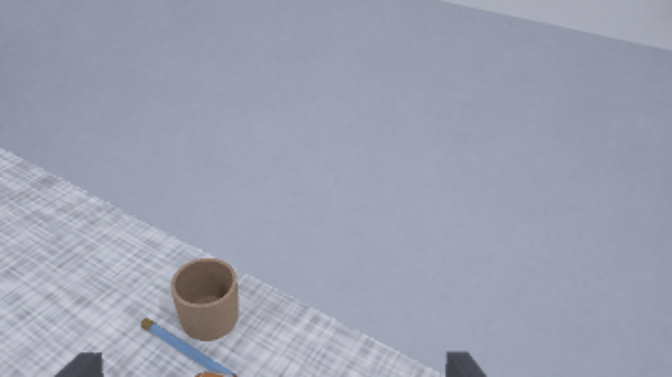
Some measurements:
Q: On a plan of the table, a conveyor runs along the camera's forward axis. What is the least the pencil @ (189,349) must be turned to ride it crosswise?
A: Approximately 30 degrees.
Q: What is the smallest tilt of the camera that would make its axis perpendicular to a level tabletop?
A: Approximately 52 degrees.
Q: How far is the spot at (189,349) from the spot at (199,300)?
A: Approximately 7 cm.
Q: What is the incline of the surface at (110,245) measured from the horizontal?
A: Approximately 0 degrees.
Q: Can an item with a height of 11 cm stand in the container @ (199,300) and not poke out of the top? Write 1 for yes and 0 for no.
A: 0
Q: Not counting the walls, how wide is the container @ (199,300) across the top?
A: Approximately 6 cm.
